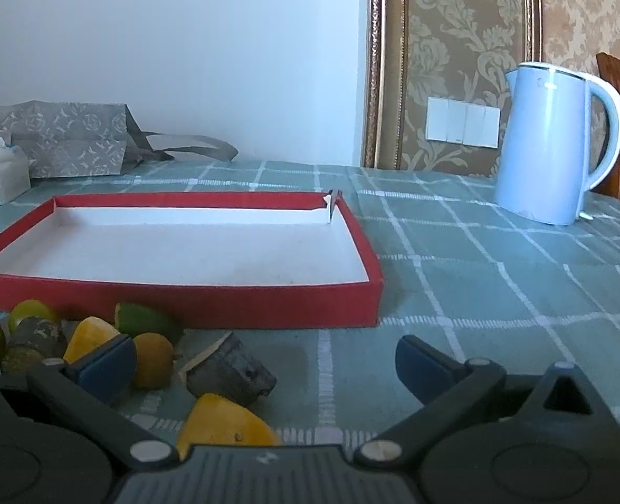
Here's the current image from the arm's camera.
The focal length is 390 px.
- viewer distance to the surface at (102,370): 9.6 cm.
- larger camera distance the dark chunk at (233,372) or the pale blue kettle at (552,145): The pale blue kettle.
- camera depth of the surface at (394,221): 46.2 cm.
- the surface at (220,179) depth (from camera): 57.9 cm.
- viewer distance to the surface at (102,314): 22.8 cm.
